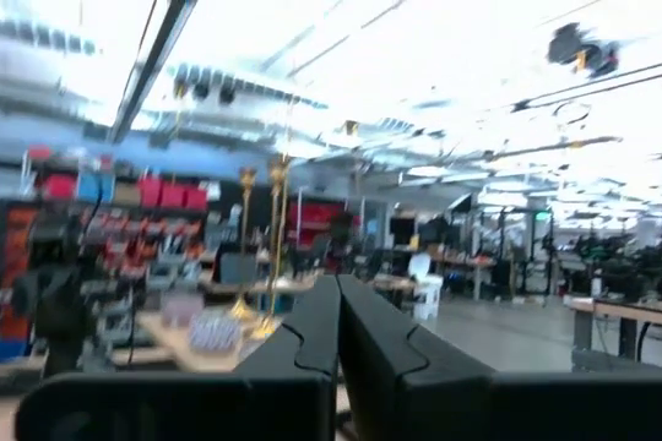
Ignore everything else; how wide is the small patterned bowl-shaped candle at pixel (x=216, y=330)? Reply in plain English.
Just about 2.3 inches.
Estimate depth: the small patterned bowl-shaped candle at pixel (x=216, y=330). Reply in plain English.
Looks like 17.5 inches.
